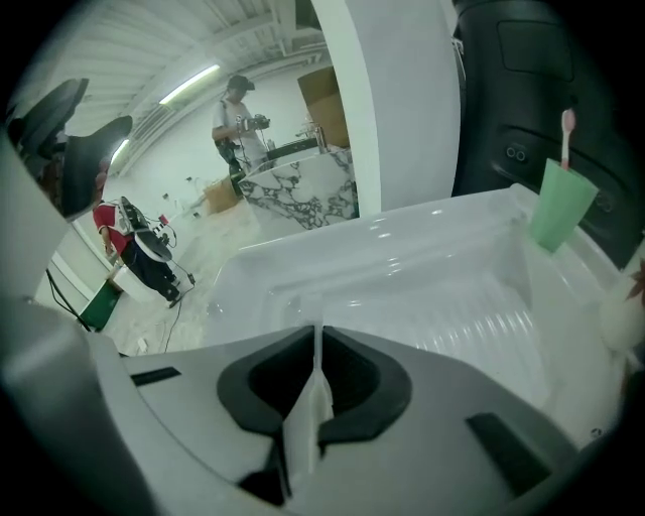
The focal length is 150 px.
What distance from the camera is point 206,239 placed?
6.827 feet

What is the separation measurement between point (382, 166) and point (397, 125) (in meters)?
0.09

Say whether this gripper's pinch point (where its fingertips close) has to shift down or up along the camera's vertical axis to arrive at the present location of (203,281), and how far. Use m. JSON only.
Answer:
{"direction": "down", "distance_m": 0.264}

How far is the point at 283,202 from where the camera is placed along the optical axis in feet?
2.07

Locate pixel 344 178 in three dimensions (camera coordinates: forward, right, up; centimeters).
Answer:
(58.5, 10.1, 30.5)

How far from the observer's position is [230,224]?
2.20 metres

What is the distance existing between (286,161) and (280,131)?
198.4 cm

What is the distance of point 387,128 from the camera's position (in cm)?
23.9

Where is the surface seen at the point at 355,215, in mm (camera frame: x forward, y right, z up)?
(702, 170, 180)

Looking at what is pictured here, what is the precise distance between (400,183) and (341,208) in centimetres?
36.8

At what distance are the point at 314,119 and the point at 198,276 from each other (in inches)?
80.80

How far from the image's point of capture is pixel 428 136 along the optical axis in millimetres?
245

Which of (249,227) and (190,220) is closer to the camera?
(249,227)

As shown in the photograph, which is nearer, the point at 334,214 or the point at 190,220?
the point at 334,214

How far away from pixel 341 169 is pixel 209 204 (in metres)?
3.23

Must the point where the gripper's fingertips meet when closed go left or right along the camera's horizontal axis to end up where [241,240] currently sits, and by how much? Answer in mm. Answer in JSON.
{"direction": "left", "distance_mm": 973}

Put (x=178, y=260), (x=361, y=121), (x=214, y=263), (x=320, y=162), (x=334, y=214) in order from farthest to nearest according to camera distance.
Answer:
1. (x=178, y=260)
2. (x=214, y=263)
3. (x=334, y=214)
4. (x=320, y=162)
5. (x=361, y=121)

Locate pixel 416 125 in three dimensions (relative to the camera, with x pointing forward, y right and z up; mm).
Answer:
(231, 204, 268)

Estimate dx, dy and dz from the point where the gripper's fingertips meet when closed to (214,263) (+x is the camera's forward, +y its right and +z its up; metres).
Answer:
(1.498, -1.247, -0.073)

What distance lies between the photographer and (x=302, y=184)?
0.59 metres

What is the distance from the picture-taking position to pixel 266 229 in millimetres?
716

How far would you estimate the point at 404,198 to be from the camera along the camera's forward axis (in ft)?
1.13

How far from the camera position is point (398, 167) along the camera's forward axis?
0.29 meters

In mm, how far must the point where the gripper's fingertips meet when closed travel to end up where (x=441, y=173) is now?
454

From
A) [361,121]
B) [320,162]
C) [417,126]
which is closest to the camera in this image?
[417,126]

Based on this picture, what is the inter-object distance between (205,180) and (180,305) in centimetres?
262.8

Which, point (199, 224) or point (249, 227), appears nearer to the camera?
point (249, 227)
